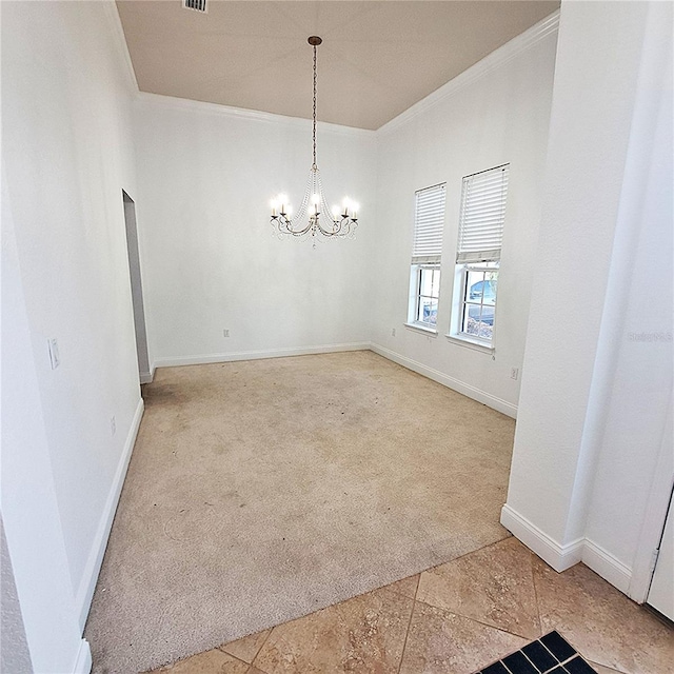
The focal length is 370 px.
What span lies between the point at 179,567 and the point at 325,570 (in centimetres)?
69

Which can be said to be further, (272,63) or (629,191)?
(272,63)

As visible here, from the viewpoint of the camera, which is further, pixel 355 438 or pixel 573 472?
pixel 355 438

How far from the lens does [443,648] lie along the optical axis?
138 cm

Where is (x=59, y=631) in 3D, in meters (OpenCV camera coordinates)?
(-0.80, 0.85, 1.07)

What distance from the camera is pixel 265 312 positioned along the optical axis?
5254mm

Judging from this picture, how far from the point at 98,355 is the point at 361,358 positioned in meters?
3.79

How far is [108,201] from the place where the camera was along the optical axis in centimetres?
259

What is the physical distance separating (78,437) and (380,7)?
3402 mm

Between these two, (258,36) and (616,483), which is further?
(258,36)

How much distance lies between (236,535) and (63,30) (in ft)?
8.57

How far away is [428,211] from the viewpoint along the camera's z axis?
445cm

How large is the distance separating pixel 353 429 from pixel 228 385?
1.73 m

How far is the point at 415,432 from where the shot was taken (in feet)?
10.2

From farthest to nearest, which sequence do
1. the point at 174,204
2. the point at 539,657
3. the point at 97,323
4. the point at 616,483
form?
the point at 174,204 > the point at 97,323 > the point at 616,483 > the point at 539,657

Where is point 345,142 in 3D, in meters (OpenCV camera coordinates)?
(0.13, -2.76, 5.25)

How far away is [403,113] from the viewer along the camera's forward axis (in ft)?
15.2

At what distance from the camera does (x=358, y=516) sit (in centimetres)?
209

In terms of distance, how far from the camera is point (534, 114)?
3084 mm

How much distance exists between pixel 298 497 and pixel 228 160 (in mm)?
4221

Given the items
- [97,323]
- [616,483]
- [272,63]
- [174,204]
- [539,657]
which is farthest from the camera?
[174,204]

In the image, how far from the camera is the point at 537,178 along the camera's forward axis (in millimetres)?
3068

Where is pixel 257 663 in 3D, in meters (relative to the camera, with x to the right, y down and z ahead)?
(-0.28, 1.16, 1.31)
